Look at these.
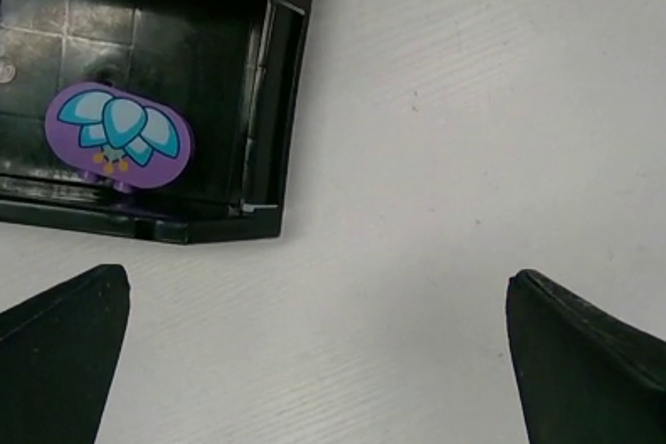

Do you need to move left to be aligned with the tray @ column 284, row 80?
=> Yes
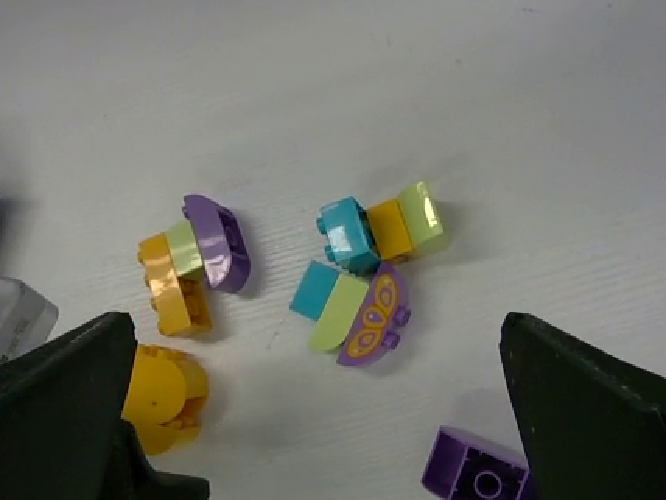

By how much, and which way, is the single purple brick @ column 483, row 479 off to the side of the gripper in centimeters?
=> Should be 8.4 cm right.
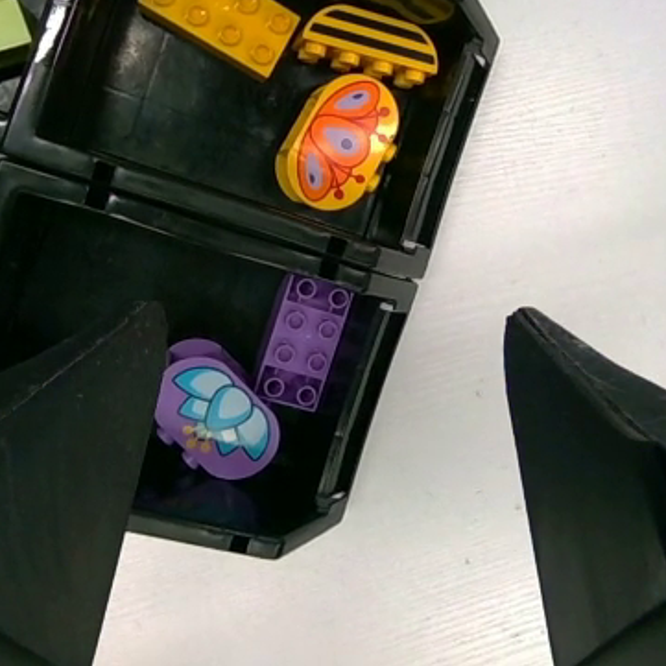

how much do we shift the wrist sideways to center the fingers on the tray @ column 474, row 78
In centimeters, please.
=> 5.9 cm right, approximately.
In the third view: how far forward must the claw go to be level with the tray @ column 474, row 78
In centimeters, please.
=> Estimated 18.8 cm.
